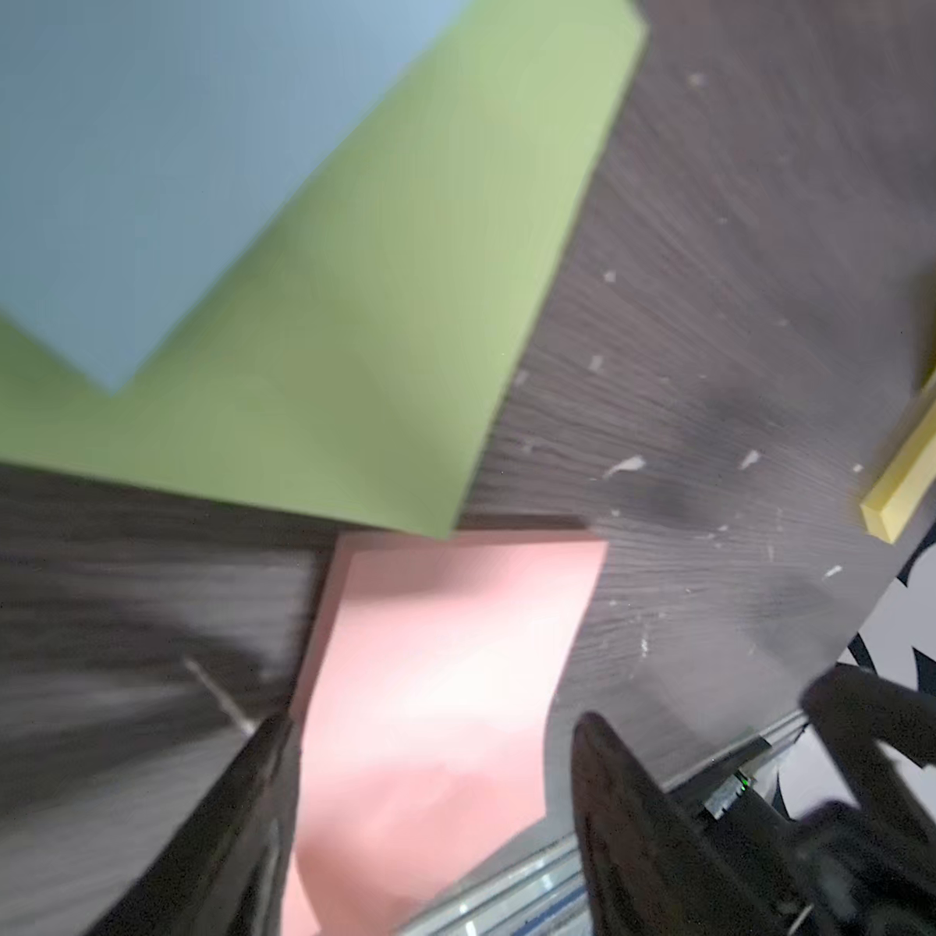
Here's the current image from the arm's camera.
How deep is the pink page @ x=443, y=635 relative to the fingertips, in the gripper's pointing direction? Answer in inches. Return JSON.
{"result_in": 0.7}

